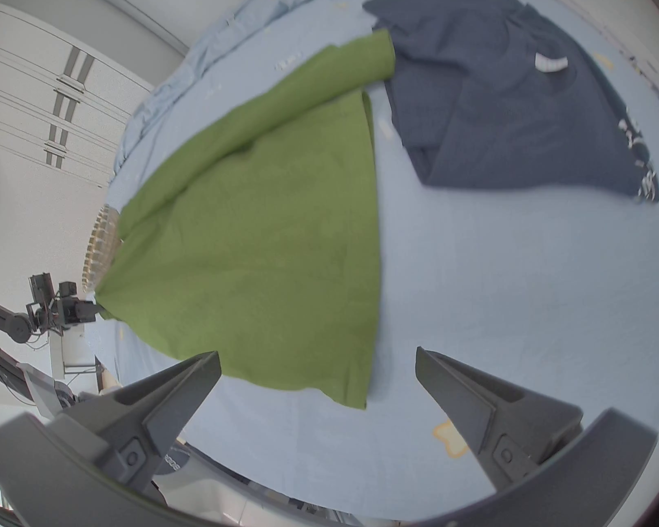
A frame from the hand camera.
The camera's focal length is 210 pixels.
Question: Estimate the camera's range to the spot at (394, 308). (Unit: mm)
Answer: 138

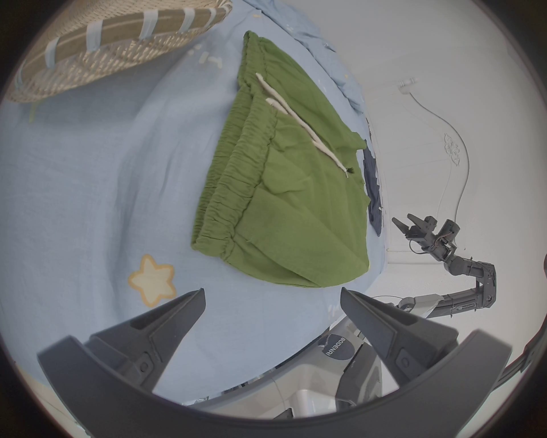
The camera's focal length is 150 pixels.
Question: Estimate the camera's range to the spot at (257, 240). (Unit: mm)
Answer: 129

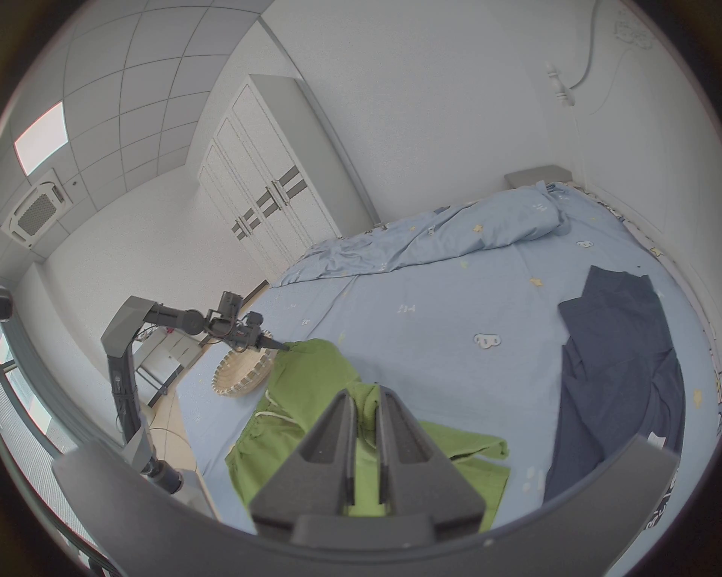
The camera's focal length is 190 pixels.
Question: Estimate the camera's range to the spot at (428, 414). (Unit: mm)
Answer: 277

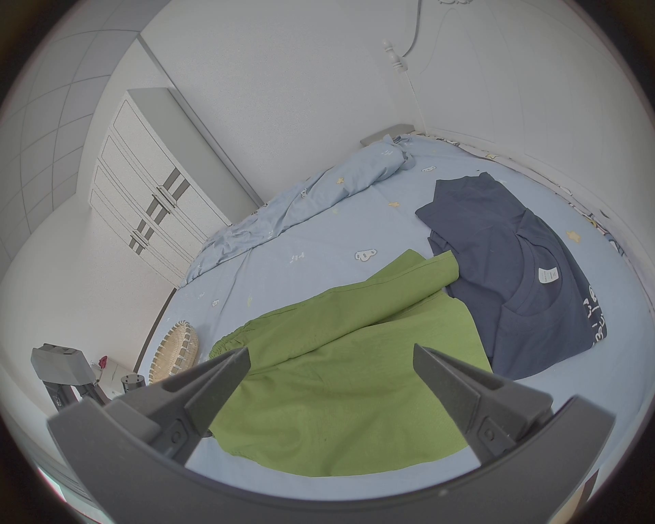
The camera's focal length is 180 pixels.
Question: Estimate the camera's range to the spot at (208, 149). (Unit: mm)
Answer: 1276

